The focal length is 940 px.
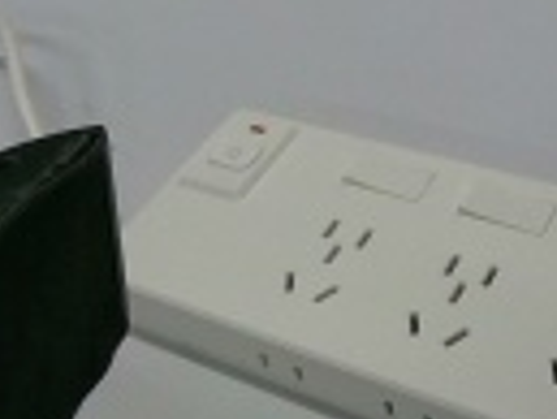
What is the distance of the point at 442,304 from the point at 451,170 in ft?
0.184

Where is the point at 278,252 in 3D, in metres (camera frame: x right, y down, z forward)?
(0.001, 0.013, 0.307)

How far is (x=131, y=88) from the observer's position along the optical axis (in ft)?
1.439

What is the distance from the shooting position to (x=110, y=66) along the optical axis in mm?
454

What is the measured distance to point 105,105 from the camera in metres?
0.432

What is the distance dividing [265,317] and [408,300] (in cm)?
4.3

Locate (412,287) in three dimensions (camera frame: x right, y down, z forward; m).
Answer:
(0.040, 0.023, 0.281)

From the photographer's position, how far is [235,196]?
330 millimetres

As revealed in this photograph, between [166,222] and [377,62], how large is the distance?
0.127m

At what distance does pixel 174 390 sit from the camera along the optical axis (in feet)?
1.019

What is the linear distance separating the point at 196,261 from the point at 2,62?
8.50 inches

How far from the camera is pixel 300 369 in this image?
28.4 cm

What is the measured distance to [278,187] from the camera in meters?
0.327

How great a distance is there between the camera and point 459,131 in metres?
0.358

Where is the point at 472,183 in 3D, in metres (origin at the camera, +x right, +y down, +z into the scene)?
(0.064, -0.008, 0.303)

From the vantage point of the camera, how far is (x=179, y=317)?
30.7 cm

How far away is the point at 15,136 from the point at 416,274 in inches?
8.68
